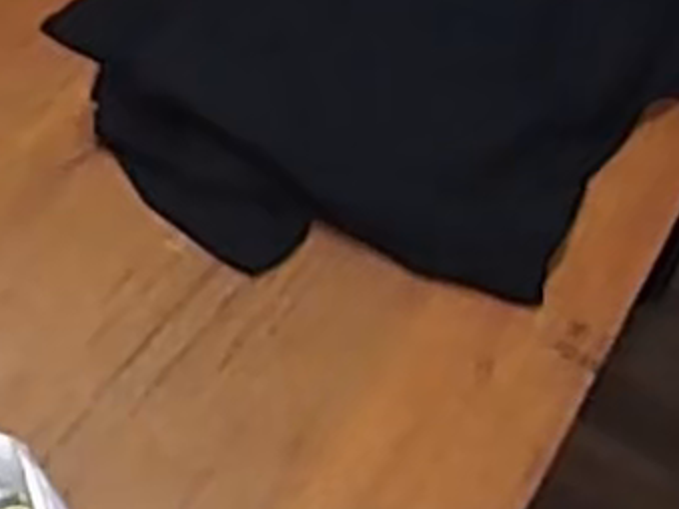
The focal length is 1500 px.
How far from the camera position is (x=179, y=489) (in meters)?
0.953

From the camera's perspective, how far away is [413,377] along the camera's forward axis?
1.019m

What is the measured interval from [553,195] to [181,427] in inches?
12.70

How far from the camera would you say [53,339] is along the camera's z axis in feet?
3.292

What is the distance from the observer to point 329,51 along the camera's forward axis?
1.133 metres

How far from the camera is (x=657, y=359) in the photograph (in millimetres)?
1953

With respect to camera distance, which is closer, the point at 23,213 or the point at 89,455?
the point at 89,455

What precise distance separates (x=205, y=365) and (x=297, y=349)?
6.4 cm

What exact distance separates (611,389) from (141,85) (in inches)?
37.48

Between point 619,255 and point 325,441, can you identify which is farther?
point 619,255

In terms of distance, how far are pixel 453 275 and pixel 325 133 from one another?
0.489 feet

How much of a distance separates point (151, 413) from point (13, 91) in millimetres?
307

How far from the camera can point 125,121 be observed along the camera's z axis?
1.100 meters

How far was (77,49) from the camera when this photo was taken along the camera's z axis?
46.25 inches

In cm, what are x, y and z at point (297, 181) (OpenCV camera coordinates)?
(-3.1, -5.4, 111.2)

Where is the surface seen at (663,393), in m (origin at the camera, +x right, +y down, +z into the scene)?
(0.403, 0.173, 1.938)

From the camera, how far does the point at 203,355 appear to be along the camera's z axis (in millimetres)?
1009

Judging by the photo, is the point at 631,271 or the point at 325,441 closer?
the point at 325,441

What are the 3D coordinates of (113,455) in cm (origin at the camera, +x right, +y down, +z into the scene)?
(-14.5, 12.9, 96.1)

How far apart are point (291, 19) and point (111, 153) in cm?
17.7

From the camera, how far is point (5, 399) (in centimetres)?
97.2
